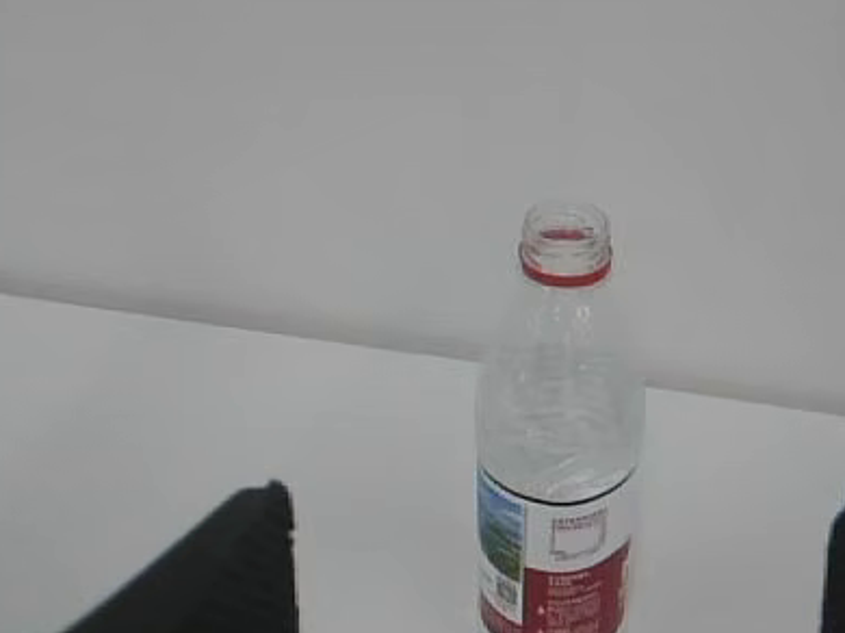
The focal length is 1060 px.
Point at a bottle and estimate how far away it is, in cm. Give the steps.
Location: (560, 460)
Edge pixels: (477, 434), (642, 434)
Apparent size = 642 - 477 = 165 px
Actual size ~ 6.1 cm
Distance from the camera = focal length * actual size / apparent size = 1060 * 6.1 / 165 = 39.2 cm
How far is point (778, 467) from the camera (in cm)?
58.4
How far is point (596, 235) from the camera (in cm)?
36.0
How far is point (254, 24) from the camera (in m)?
0.563
